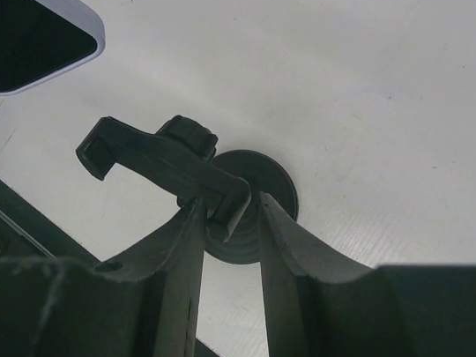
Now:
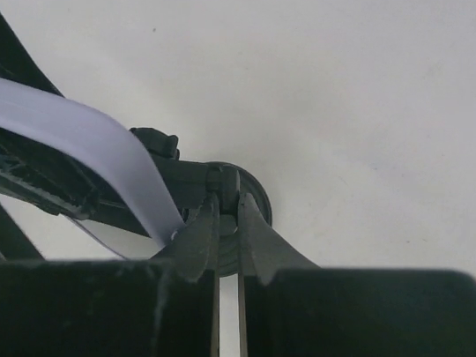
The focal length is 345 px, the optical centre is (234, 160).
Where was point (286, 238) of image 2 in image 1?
[308, 187]
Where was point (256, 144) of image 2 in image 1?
[261, 97]
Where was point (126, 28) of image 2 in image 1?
[104, 3]
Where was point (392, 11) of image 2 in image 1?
out of view
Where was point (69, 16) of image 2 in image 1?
hidden
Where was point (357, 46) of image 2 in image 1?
out of view
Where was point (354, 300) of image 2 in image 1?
on the gripper
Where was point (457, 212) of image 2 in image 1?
out of view
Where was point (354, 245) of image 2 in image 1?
[379, 181]
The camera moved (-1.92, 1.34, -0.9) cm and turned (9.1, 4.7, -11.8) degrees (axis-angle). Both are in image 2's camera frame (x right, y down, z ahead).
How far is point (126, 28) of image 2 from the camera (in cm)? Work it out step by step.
Match in image 1: (104, 3)
Lens distortion: small
With the camera's turn undone = (104, 3) rotated by (-9.1, -4.7, 11.8) degrees = (109, 37)
Shift in x = 109 − 126 = -17 px
Pixels from centre = 109 − 234 = -125 px
Depth = (focal length × move right − pixels from centre × move ahead) ÷ shift = (345 × (-1.92) − (-125) × (-0.9)) ÷ (-17) = (-662.4 − 112.5) ÷ (-17) = -774.9 ÷ (-17) = 45.6 cm
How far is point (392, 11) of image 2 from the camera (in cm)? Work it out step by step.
Match in image 1: out of view, so can't triangulate
Depth ≈ 42.3 cm
